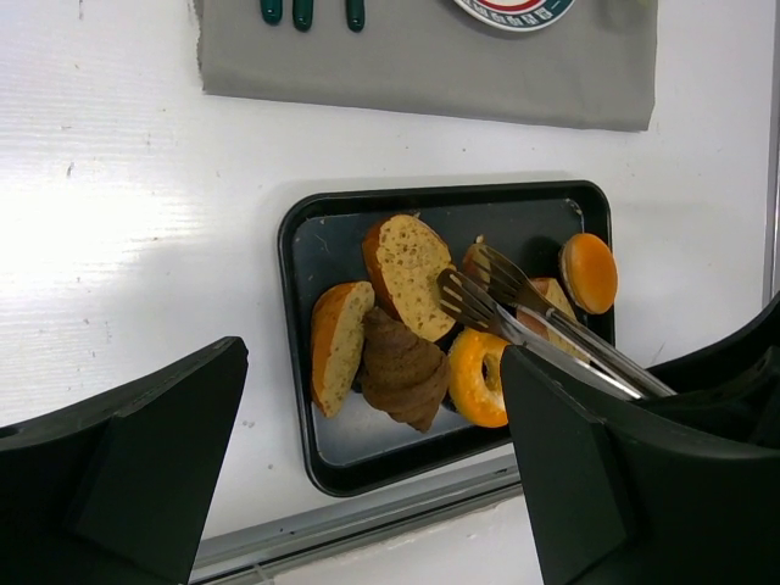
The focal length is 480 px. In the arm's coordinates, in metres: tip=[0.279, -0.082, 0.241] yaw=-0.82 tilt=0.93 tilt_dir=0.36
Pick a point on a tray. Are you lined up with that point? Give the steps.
Tray: at (358, 451)
Spot straight below the gripper: (243, 306)
Error right in the picture: about 0.094 m
Error up in the picture: about -0.126 m
Picture right, in the arm's axes = (cos(yaw), sin(yaw)) = (cos(-0.82), sin(-0.82)) = (0.682, -0.731)
Picture up, in the arm's axes = (-sin(yaw), cos(yaw)) = (0.731, 0.682)
Move = error right * picture right + error up * picture up = 0.094 * (0.682, -0.731) + (-0.126) * (0.731, 0.682) = (-0.028, -0.155) m
Goal = tip + move = (0.279, -0.082) + (-0.028, -0.155) = (0.251, -0.237) m
Distance to move = sqrt((-0.028)^2 + (-0.155)^2) = 0.158 m
Lined up (within 0.02 m)? 0.158 >= 0.02, so no
